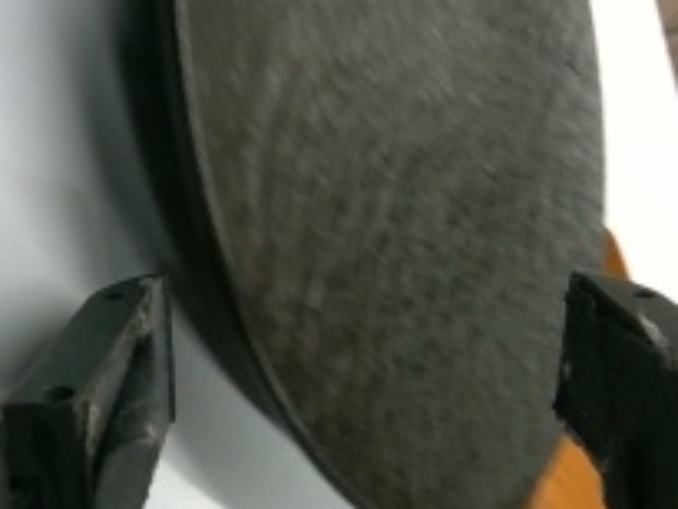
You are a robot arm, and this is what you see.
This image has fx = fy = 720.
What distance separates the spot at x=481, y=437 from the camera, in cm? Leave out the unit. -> 18.5
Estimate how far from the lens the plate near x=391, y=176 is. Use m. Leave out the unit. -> 0.168
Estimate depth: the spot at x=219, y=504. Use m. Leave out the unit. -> 0.139
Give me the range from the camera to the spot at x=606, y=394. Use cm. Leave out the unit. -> 9.2
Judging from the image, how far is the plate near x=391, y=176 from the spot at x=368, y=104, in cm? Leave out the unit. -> 1.7
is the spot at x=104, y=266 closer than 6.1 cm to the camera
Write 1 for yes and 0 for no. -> 0
